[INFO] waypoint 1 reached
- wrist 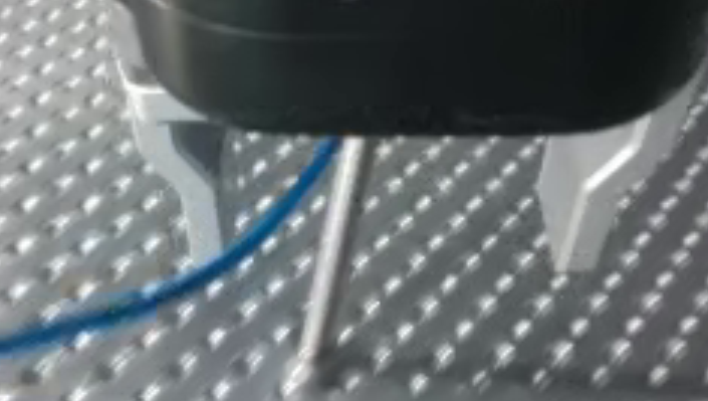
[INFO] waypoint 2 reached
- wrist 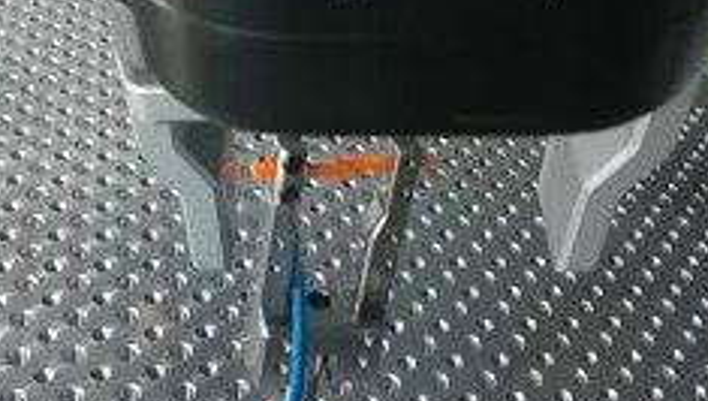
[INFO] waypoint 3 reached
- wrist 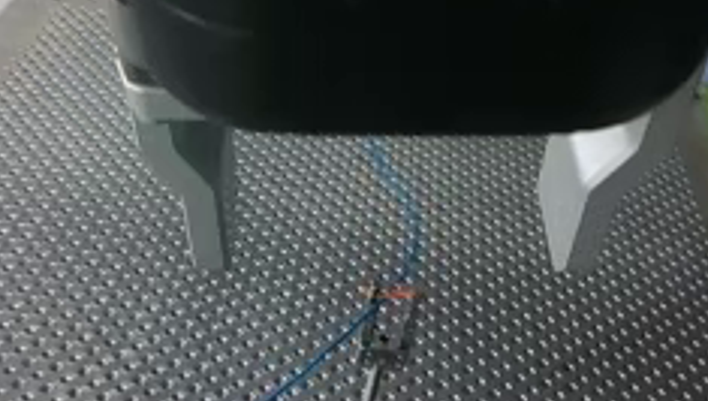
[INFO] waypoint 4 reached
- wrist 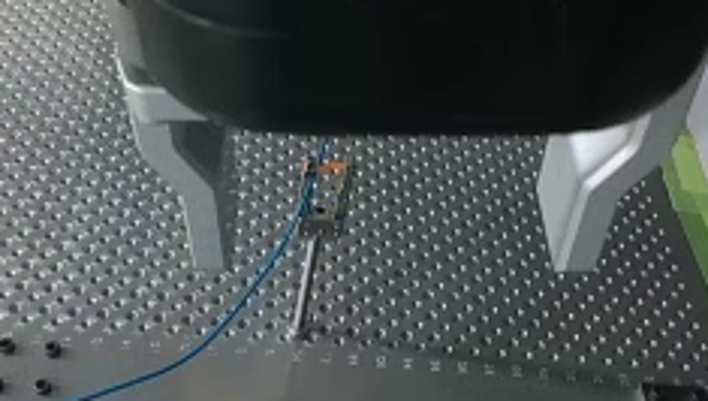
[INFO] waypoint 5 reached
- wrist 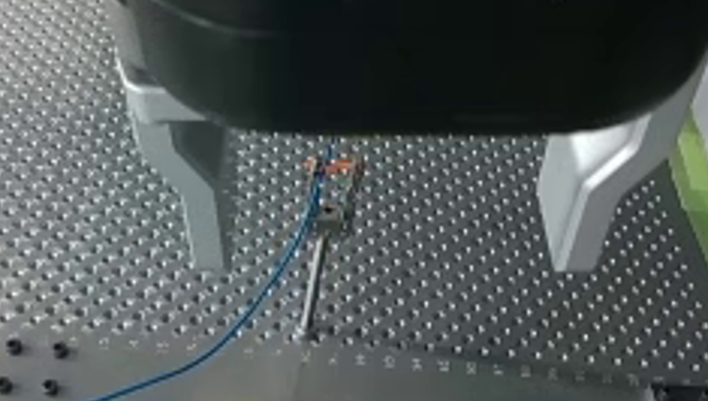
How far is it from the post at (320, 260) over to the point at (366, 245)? 4.9 in
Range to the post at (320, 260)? 23.9 in
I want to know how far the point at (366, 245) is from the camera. 28.6 in
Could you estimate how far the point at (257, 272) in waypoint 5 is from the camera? 27.2 in
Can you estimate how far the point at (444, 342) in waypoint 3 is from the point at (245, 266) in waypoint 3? 6.9 in
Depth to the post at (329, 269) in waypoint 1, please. 9.8 in
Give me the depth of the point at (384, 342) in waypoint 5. 26.1 in
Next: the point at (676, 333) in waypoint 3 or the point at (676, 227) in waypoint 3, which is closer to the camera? the point at (676, 333) in waypoint 3
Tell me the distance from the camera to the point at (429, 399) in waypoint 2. 14.0 in
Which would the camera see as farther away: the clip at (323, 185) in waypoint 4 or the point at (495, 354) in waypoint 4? the point at (495, 354) in waypoint 4
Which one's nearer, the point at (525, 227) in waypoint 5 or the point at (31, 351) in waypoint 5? the point at (31, 351) in waypoint 5
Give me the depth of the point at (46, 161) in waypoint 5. 29.2 in
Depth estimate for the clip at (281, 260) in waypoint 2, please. 7.6 in
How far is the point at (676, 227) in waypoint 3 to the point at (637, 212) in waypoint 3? 1.5 in
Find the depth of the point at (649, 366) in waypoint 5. 26.9 in
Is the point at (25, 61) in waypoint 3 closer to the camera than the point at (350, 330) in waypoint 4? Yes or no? no
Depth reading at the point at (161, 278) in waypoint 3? 29.0 in
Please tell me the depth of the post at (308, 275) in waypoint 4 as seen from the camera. 24.3 in
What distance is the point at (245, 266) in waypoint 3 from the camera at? 30.0 in
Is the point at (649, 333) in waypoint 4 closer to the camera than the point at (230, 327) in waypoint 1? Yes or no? no
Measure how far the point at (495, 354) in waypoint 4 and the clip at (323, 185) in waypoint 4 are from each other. 8.1 in
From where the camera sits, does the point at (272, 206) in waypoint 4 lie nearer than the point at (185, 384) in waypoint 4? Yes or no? no
